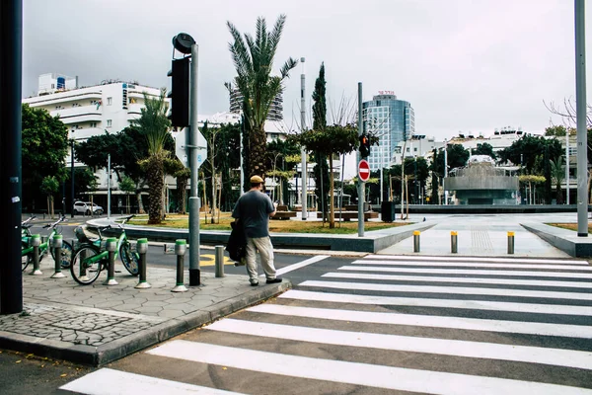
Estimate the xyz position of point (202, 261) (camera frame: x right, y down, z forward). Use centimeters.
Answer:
(-243, 166, 1202)

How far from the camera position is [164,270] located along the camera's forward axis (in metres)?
9.90

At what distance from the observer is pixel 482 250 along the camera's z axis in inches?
531

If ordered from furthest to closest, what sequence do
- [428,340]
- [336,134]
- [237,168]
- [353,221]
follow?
1. [237,168]
2. [353,221]
3. [336,134]
4. [428,340]

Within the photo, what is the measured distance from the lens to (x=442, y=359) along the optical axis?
441 cm

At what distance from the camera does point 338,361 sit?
441cm

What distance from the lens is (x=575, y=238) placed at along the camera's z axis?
41.7 ft

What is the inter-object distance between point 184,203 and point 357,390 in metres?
38.8

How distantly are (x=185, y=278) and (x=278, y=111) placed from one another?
2201cm

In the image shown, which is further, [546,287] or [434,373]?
[546,287]

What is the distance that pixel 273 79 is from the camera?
750 inches

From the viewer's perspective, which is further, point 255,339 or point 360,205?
point 360,205

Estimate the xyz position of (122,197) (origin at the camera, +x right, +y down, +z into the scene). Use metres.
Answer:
(-24.97, -0.07, 66.44)

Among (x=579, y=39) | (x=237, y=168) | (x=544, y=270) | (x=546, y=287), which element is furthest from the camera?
(x=237, y=168)

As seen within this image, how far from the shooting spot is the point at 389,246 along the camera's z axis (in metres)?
15.1

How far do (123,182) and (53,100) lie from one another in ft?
91.9

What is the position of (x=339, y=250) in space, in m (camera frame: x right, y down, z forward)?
(1.31, 1.58, 13.77)

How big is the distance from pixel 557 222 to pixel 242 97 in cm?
1682

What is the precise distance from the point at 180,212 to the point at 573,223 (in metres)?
32.1

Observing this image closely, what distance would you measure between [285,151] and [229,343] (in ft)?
178

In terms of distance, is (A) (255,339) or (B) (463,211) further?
(B) (463,211)

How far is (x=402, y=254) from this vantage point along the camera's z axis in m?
13.1

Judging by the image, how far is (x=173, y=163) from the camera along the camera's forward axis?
31.3m
